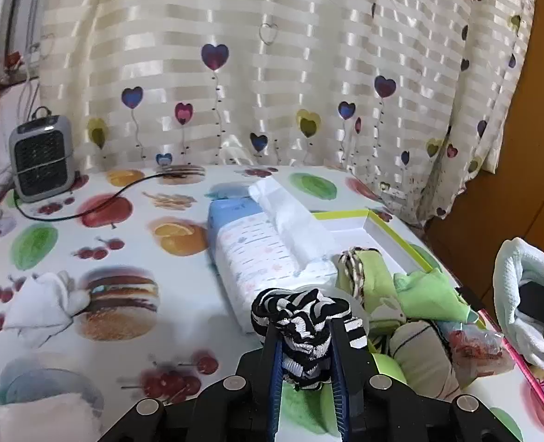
(1) How much is the distance from point (x=147, y=210) to point (x=405, y=311)? [millimeters] Tell me briefly.
Solution: 359 mm
(2) Estimate the true distance between point (x=140, y=43) and point (x=105, y=161). [millimeters] Tell me briefly.
Solution: Looks like 260 mm.
(3) Report the depth value at point (x=487, y=259). [millimeters] Tell me briefly.
Solution: The depth is 824 mm.
(4) farther from camera: point (x=140, y=43) or point (x=244, y=36)? Tell me briefly.
Solution: Point (x=244, y=36).
(5) Where along the depth axis is point (x=368, y=393), counting from the camera? [millimeters] Tell me briefly.
Solution: Roughly 66 mm.
(6) What depth would a depth sensor at the camera report for point (x=147, y=210)? [millimeters] Tell me briefly.
Solution: Around 389 mm.
(7) Estimate the camera's range to point (x=405, y=311). [millimeters] Tell me briefly.
Solution: Roughly 250 mm from the viewpoint.
